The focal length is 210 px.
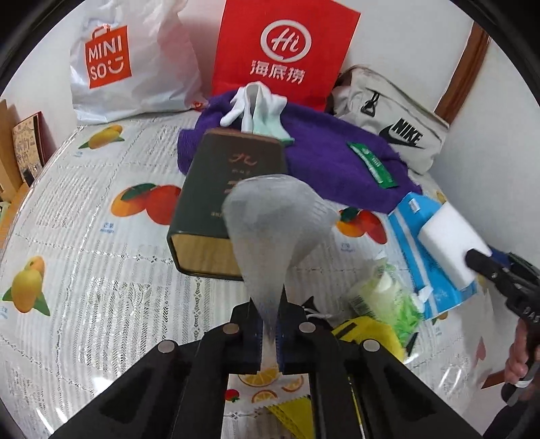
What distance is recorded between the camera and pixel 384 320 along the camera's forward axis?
0.455ft

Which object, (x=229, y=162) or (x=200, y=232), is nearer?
(x=200, y=232)

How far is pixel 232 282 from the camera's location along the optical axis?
6.42 inches

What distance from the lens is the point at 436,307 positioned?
0.166 m

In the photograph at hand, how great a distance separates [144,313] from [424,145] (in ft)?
1.968

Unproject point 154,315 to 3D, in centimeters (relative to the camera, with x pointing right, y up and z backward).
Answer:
(-8.4, -6.0, -13.1)

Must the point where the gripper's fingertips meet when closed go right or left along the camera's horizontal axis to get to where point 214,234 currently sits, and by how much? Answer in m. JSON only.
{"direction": "left", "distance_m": 0.028}

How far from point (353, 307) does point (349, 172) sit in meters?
0.213

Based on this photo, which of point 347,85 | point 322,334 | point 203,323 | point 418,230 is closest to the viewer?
point 322,334

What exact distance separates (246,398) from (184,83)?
1.332ft

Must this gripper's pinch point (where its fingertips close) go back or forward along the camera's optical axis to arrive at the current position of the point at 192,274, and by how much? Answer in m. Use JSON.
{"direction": "forward", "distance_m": 0.025}

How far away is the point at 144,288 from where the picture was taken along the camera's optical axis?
13.9 centimetres

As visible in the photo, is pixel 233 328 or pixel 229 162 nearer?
pixel 233 328

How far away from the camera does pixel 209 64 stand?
28.6 cm

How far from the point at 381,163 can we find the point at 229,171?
13.20 inches

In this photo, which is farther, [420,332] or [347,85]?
[347,85]

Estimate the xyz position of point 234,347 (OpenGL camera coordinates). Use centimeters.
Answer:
(-1.2, -4.1, -6.7)

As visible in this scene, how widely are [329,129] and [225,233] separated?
0.353 metres

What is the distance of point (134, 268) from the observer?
0.476 feet

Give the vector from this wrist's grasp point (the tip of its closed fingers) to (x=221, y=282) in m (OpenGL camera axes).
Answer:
(-0.036, -0.004, -0.030)

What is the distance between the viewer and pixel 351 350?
0.064m

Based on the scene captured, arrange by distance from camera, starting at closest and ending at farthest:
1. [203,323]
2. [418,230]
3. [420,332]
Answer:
1. [203,323]
2. [420,332]
3. [418,230]

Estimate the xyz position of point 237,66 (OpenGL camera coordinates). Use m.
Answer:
(-0.052, 0.296, -0.273)

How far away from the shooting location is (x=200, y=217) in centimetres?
11.5

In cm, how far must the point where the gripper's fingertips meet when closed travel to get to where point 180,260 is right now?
6.3

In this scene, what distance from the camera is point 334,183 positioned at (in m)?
0.229

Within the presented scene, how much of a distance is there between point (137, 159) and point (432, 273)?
383mm
